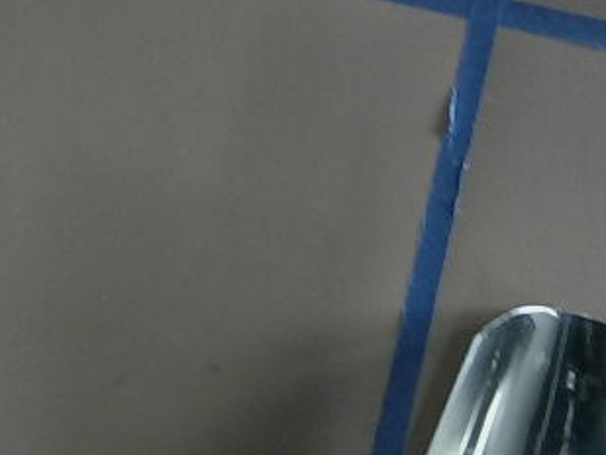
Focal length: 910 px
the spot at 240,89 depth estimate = 31.7cm.
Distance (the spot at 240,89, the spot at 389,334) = 9.9cm.
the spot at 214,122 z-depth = 31.8cm.
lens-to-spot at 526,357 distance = 29.7cm.
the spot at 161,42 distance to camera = 31.9cm.
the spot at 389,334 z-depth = 31.3cm.
